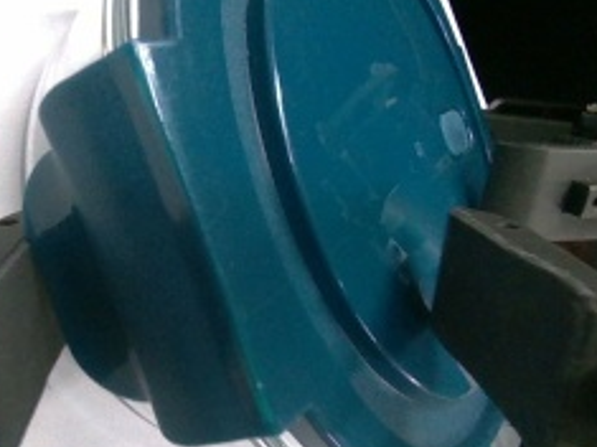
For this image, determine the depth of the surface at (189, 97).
6.2 cm
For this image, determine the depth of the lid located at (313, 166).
8.1 cm
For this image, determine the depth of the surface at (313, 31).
9.1 cm
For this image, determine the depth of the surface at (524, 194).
14.0 cm
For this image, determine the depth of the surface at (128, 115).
5.7 cm
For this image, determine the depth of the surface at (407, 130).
11.4 cm
